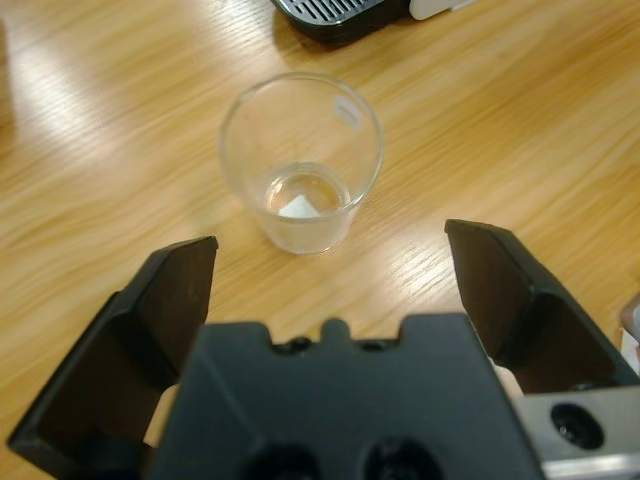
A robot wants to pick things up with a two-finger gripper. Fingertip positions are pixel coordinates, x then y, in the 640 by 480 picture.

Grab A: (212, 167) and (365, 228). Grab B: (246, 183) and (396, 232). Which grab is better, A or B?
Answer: A

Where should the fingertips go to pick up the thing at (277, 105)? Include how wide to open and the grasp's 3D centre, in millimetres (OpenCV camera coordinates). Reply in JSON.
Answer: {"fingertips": [[217, 186], [384, 157]], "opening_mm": 90, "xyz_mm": [-13, -46, 157]}

